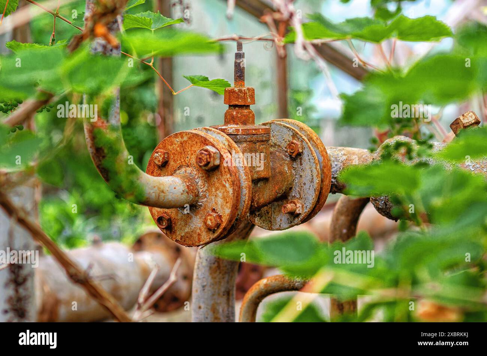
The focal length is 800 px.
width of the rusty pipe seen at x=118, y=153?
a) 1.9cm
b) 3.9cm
b

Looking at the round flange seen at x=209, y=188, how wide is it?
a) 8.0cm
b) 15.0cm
b

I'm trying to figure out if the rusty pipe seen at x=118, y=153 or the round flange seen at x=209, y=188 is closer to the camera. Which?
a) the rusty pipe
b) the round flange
a

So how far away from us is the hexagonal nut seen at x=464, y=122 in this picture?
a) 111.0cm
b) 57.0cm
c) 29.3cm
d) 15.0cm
a

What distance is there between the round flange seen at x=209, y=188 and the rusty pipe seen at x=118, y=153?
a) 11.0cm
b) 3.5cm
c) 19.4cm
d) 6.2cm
c

